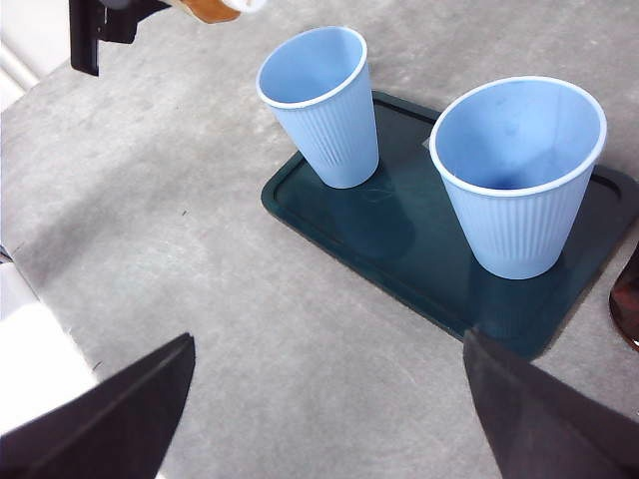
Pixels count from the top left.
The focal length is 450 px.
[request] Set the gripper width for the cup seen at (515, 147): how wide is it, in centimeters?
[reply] 8 centimeters
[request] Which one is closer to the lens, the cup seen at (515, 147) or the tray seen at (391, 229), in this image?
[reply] The cup
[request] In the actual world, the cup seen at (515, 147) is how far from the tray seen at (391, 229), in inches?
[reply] 4 inches
